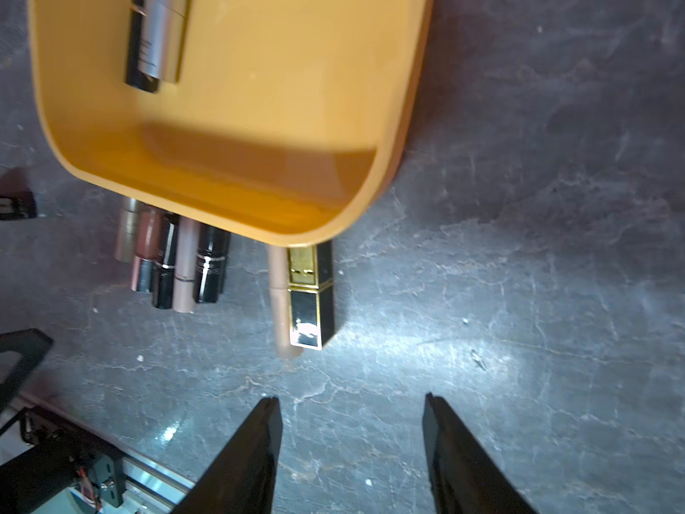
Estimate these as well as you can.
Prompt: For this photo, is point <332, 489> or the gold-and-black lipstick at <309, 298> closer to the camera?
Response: Looks like the gold-and-black lipstick at <309, 298>.

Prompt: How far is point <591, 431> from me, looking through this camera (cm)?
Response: 15 centimeters or so.

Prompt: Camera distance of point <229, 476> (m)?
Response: Close to 0.07 meters.

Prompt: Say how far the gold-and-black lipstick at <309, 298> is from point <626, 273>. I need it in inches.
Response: Roughly 7 inches in a straight line.

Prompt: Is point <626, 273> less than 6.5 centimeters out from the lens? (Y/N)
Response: N

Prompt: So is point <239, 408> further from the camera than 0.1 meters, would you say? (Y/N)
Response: Y

